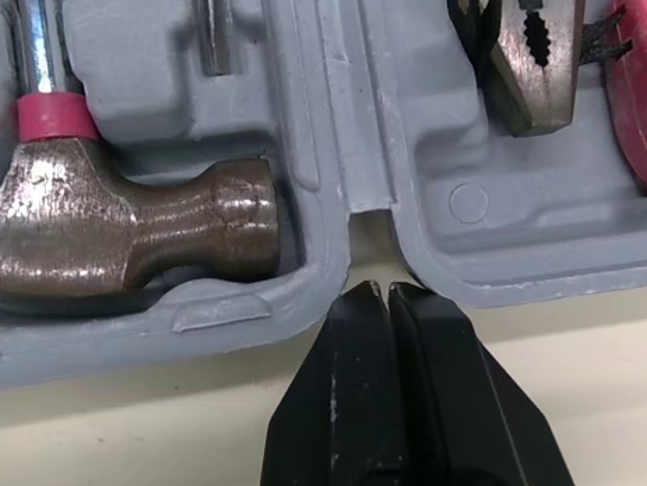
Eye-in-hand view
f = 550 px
Along the camera's viewing axis, point column 172, row 59 is 95 millimeters out.
The depth of the hammer at column 106, row 218 is 93 millimeters.
The distance between the lens and point column 400, row 7 is 100 millimeters.
The depth of point column 542, row 228 is 110 millimeters.
From the lens, point column 561, row 348 is about 115 millimeters away.
From the viewpoint of this photo, point column 106, row 145 is 100 millimeters away.
The camera depth at point column 85, row 293 is 92 millimeters.
